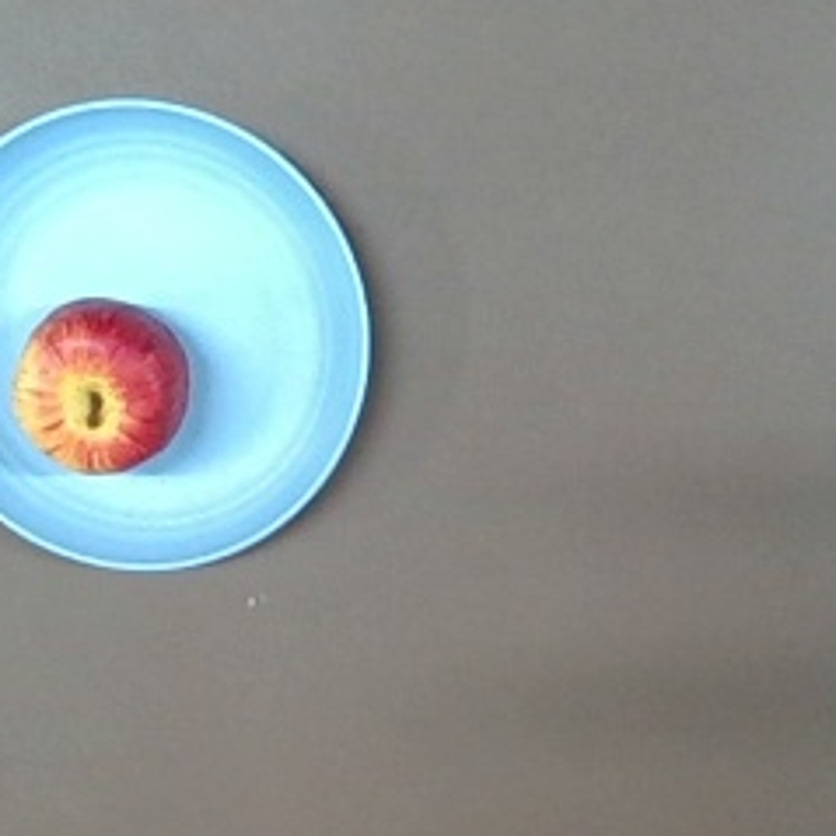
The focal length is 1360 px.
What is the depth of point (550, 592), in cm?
63.6
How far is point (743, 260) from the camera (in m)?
0.604
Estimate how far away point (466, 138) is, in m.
0.588
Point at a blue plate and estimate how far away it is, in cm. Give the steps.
Location: (250, 250)
Edge pixels: (138, 99), (138, 571)
Size in pixels = 571 - 99 = 472 px
True size ≈ 20.0 cm
Distance = focal length × true size / size in pixels = 1360 × 20.0 / 472 = 57.6 cm
